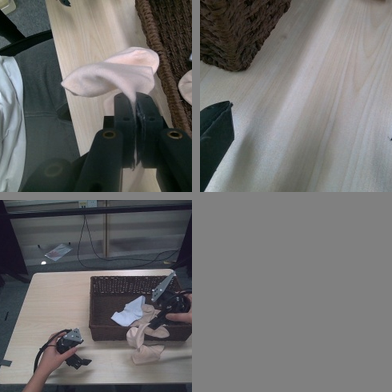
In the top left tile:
the surface at (3, 69) to the surface at (190, 97) depth separation: 18 cm
viewer distance to the surface at (90, 49): 31 cm
sensor-to-surface at (82, 149) distance: 29 cm
Distance (the surface at (190, 97), the surface at (161, 157)): 20 cm
the surface at (90, 49) → the surface at (3, 69) length: 23 cm
the surface at (104, 136) camera distance: 7 cm
